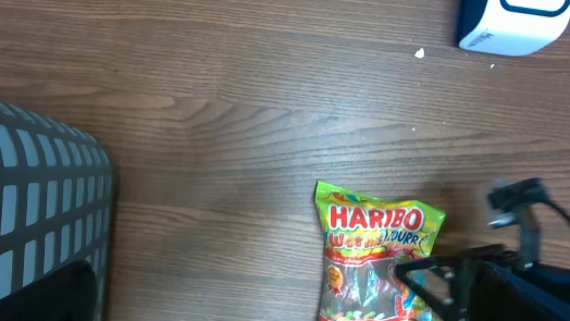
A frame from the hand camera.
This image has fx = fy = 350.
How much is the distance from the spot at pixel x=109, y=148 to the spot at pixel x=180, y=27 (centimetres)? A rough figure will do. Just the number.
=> 16
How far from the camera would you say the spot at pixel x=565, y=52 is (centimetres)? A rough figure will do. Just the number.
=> 43
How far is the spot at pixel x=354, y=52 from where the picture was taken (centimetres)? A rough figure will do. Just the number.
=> 41
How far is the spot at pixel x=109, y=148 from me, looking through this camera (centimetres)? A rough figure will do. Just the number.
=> 40
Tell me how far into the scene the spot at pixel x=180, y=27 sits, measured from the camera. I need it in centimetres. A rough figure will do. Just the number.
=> 40
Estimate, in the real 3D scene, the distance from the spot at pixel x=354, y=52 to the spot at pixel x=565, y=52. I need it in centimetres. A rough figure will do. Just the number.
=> 26
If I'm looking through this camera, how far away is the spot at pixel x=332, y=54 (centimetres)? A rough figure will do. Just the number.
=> 41
